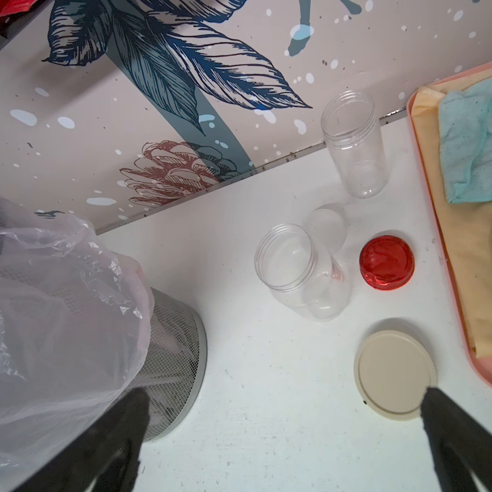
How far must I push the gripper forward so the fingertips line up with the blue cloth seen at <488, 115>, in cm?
30 cm

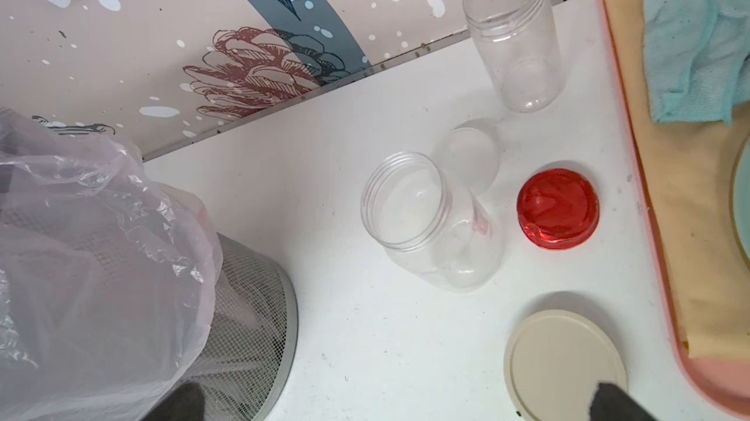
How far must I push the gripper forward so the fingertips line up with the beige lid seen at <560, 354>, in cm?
14 cm

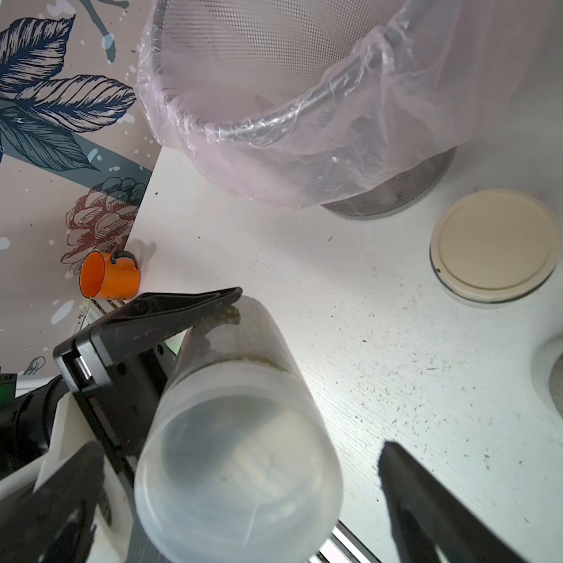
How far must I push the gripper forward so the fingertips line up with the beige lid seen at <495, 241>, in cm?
17 cm

